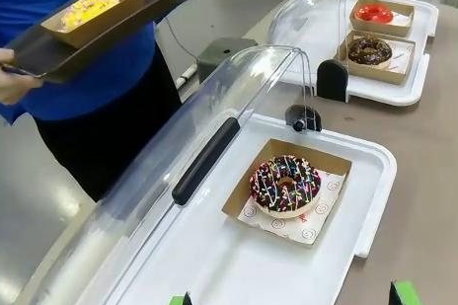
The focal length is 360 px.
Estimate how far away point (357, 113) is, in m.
0.594
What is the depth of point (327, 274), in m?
0.421
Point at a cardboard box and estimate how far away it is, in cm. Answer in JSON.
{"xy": [390, 73], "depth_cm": 60.7}
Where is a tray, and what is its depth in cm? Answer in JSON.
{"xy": [263, 290], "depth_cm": 41.9}
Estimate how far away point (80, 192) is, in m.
1.758
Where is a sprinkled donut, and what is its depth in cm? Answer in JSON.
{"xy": [284, 185], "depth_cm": 46.5}
